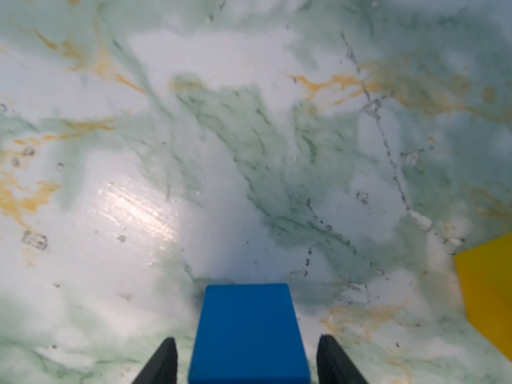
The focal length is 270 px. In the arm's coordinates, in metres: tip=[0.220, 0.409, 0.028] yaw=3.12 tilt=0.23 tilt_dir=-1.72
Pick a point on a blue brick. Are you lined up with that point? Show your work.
Blue brick: pixel (247, 378)
Where the gripper would land: (241, 353)
Gap right in the image ≈ 0.001 m
Gap up in the image ≈ 0.014 m, after correcting for the viewing angle (in raw pixels, the point is below the landing spot)
Image right, in the arm's axes = (cos(yaw), sin(yaw)) = (cos(3.12), sin(3.12)) = (-1.000, 0.022)
Image up, in the arm's axes = (-sin(yaw), cos(yaw)) = (-0.022, -1.000)
Move = gap right × image right + gap up × image up = 0.001 × (-1.000, 0.022) + 0.014 × (-0.022, -1.000) = (-0.001, -0.014) m
Goal = tip + move = (0.220, 0.409) + (-0.001, -0.014) = (0.219, 0.395) m
Length of the move = √((-0.001)² + (-0.014)²) = 0.014 m
Lined up (within 0.02 m)? 0.014 < 0.02, so yes
